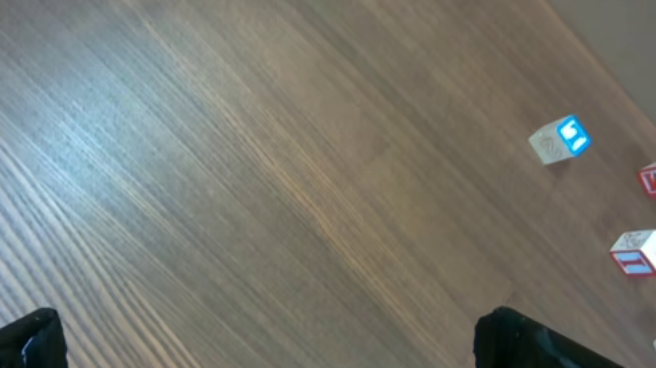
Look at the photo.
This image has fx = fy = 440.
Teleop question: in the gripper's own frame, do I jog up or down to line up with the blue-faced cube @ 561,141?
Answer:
Down
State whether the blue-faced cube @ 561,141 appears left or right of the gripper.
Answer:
Right
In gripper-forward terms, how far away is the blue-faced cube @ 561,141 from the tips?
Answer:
Around 11.5 in
